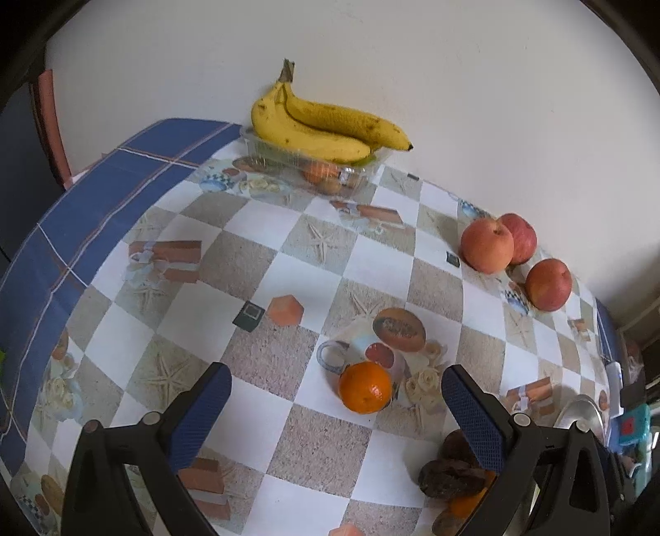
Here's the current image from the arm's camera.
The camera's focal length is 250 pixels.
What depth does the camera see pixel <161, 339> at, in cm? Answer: ~18 cm
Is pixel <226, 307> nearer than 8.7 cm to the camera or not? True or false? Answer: false
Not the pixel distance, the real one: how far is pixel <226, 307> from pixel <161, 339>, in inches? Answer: ~3 in
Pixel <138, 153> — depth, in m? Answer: ~0.30 m
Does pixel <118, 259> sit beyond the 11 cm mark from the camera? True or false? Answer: true
